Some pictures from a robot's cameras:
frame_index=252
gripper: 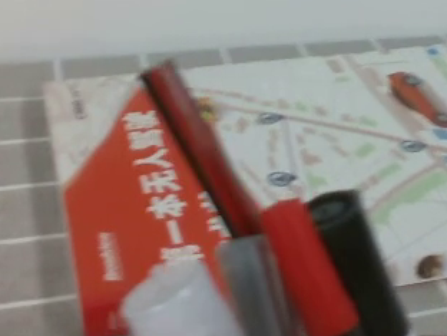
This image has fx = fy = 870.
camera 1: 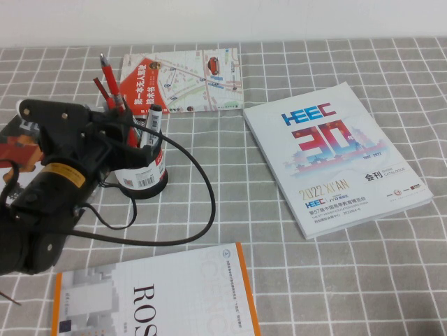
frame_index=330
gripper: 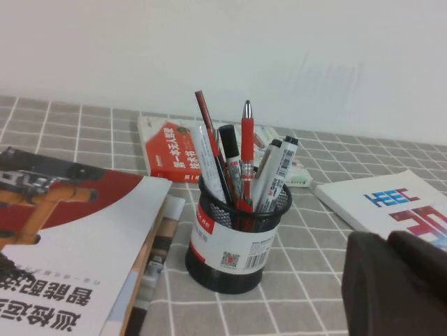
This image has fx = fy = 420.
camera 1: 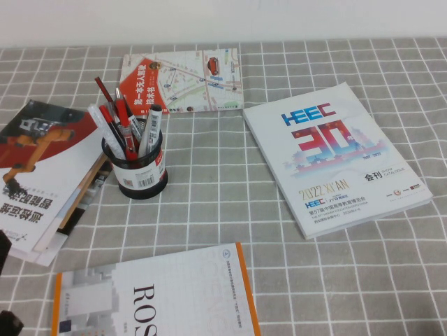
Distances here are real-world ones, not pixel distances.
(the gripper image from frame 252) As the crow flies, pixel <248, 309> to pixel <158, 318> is 3.1 cm.
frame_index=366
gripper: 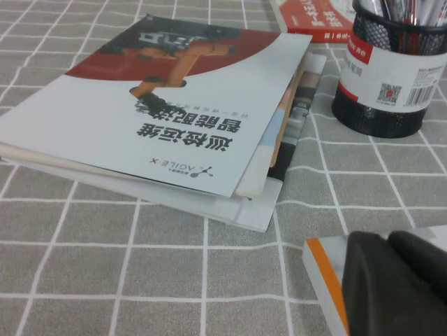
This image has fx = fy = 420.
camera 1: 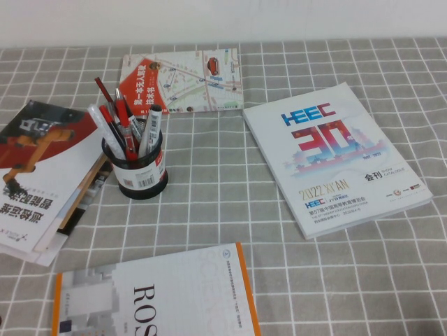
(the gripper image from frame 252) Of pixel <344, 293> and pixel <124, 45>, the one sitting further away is pixel <124, 45>.
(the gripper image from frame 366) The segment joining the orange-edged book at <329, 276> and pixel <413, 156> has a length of 17.0 cm.
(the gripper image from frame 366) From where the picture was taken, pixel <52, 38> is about 51.2 cm away.
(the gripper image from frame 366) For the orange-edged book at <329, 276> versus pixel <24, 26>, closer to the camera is the orange-edged book at <329, 276>.
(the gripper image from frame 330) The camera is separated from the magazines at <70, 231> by 42.2 cm.
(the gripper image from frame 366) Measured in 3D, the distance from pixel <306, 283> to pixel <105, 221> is 13.9 cm.
